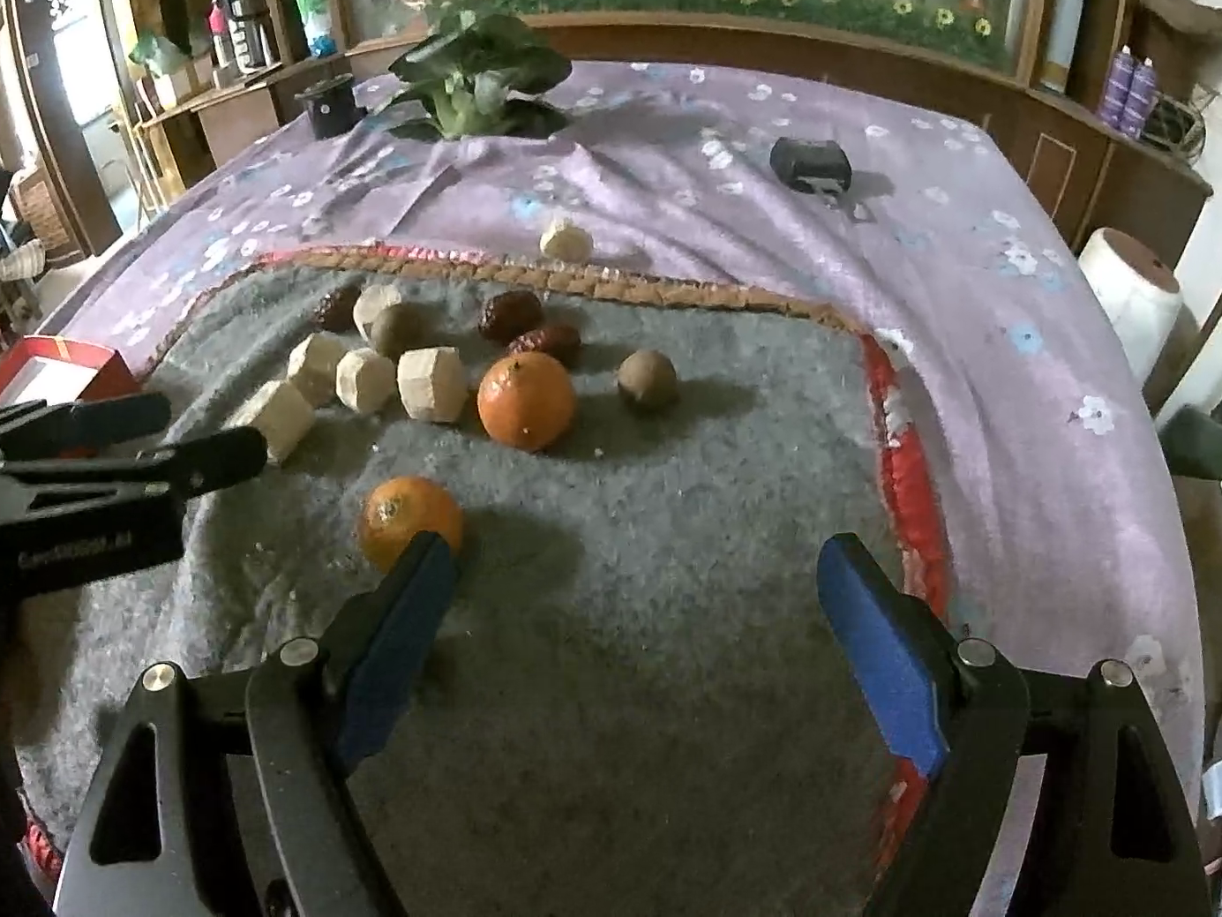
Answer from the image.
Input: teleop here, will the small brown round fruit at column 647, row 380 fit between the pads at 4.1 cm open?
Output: Yes
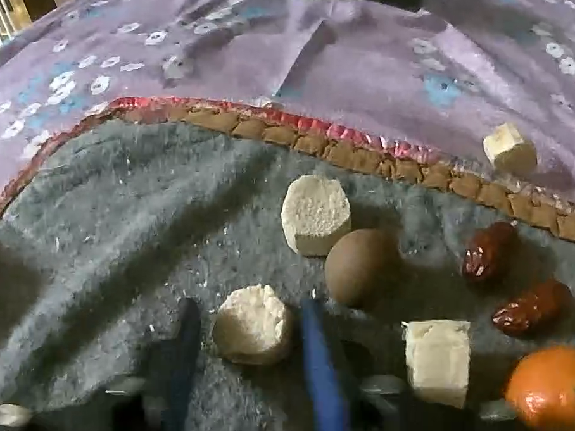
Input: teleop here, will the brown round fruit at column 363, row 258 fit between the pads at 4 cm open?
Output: Yes
